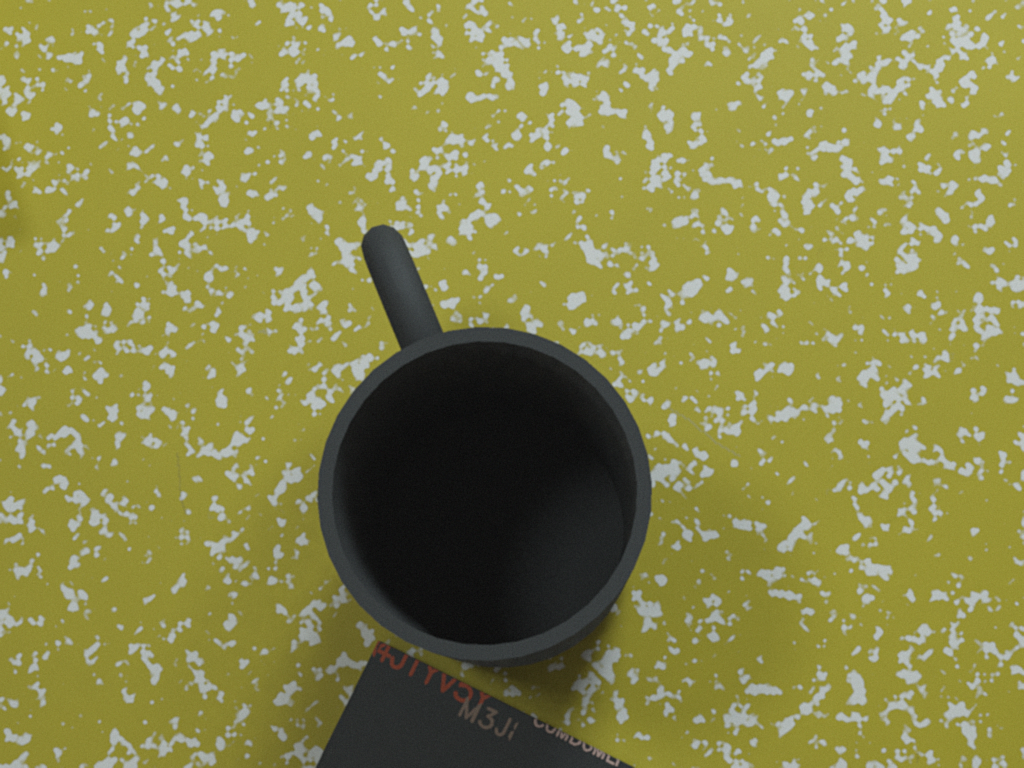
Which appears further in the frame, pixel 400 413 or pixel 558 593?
pixel 558 593

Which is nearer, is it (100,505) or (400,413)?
(400,413)

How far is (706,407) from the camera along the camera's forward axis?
448mm

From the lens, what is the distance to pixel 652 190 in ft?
1.50

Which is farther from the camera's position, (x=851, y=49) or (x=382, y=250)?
(x=851, y=49)

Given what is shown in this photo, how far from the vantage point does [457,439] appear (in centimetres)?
44.4

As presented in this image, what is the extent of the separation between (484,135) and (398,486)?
9.6 centimetres

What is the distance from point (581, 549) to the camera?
43.8 cm

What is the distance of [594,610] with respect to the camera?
34.7cm

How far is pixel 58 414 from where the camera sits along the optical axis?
453 mm

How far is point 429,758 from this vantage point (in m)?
0.42

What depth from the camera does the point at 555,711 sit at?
1.429 feet

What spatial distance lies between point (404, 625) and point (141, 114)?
0.607 ft

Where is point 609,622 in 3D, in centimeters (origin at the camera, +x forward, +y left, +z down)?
(43.9, -2.4, 6.0)

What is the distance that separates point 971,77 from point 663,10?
8.3 centimetres

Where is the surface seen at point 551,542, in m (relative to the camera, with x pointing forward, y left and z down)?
(0.439, -0.010, 0.040)

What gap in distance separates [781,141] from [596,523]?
4.41 inches
